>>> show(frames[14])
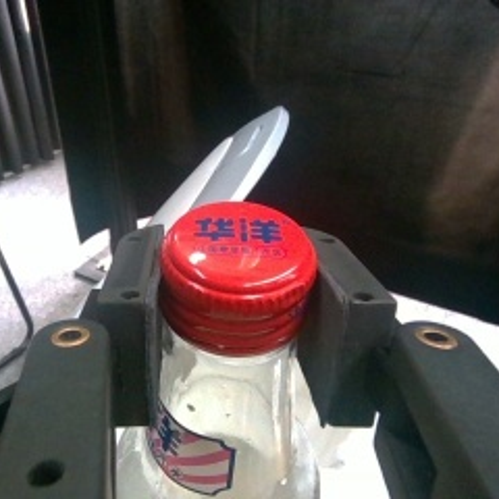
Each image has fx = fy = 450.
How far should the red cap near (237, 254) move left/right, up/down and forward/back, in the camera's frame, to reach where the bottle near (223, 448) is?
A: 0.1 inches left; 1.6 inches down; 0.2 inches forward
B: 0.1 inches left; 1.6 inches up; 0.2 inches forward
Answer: A
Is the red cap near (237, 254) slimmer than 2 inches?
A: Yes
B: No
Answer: A
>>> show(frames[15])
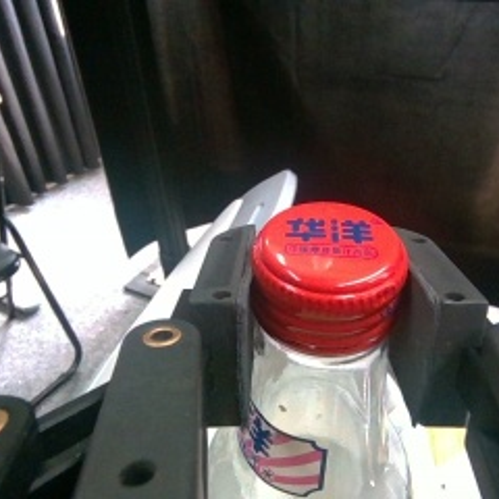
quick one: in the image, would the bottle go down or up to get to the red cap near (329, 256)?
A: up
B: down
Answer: A
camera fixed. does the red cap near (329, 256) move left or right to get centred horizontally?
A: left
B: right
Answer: A
